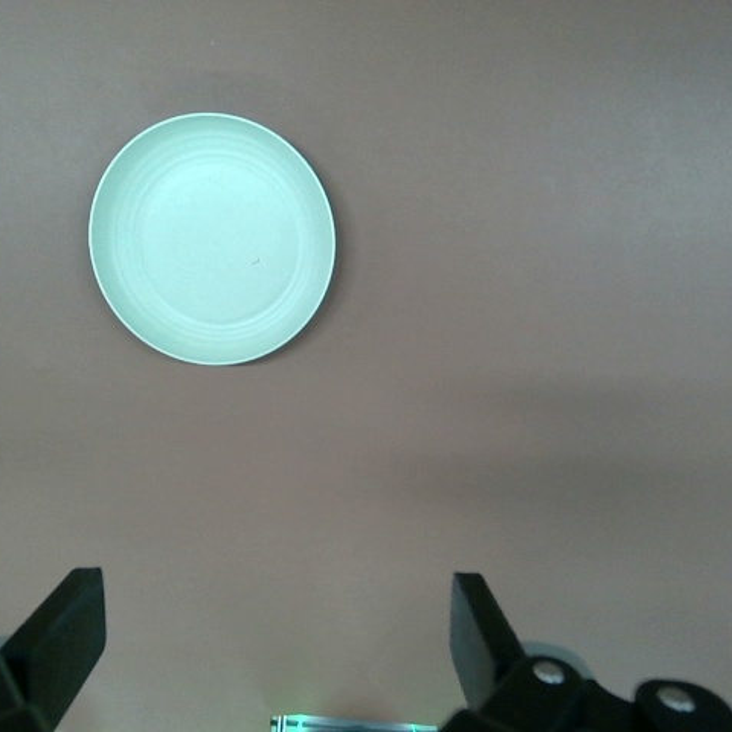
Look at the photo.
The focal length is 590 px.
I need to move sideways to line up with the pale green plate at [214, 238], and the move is 9 centimeters to the left.
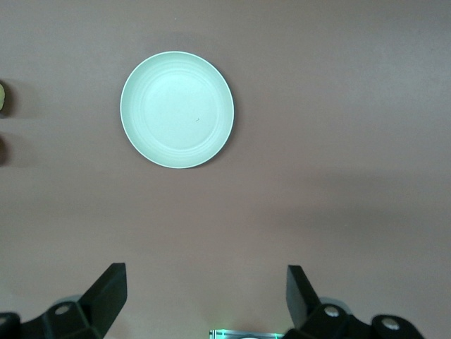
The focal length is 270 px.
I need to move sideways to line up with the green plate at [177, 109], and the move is 9 centimeters to the left.
